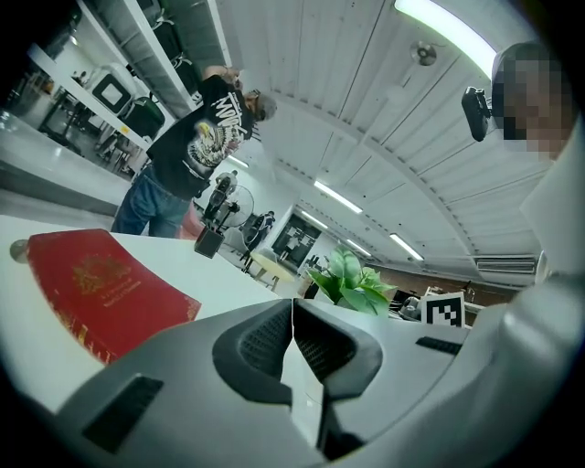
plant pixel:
(352, 282)
